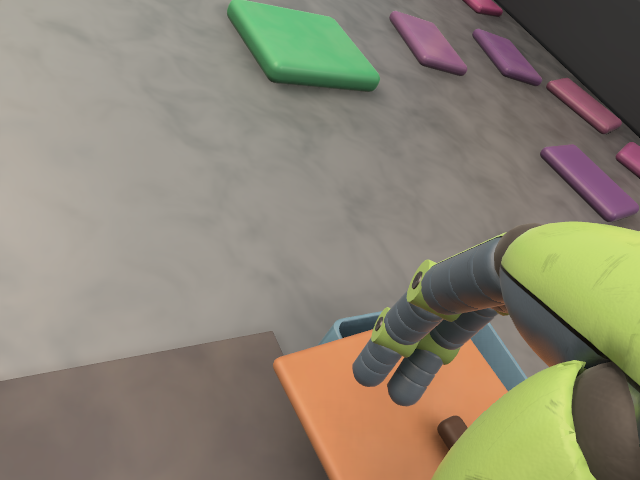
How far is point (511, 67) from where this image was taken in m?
0.892

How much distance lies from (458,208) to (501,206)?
0.232ft

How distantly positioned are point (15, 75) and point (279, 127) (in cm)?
22.0

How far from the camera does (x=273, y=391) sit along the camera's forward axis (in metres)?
0.327

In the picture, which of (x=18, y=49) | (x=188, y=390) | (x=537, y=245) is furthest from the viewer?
(x=18, y=49)

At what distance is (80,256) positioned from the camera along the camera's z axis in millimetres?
338

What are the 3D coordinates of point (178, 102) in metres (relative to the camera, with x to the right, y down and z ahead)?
(-0.123, -0.120, 0.484)

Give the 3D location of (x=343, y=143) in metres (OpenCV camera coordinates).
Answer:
(0.023, -0.096, 0.554)

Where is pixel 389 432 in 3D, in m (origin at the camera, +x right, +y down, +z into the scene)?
(0.033, 0.092, 0.264)

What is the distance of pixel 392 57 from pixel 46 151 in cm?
50.9

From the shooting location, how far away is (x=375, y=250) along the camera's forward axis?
18.21 inches

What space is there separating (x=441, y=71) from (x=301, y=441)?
631mm

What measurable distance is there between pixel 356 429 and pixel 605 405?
0.199 metres

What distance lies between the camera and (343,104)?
60.9 cm

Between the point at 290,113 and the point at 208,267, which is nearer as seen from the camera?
the point at 208,267

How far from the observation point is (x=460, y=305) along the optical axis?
15.7cm

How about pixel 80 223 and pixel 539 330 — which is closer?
pixel 539 330

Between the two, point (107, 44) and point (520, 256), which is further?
point (107, 44)

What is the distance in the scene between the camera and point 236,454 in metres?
0.293

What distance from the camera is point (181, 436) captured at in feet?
0.941

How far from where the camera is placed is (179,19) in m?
0.581

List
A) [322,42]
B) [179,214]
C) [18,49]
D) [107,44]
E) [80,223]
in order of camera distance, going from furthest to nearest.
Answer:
[322,42] → [107,44] → [18,49] → [179,214] → [80,223]

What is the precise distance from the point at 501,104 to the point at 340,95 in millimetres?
313
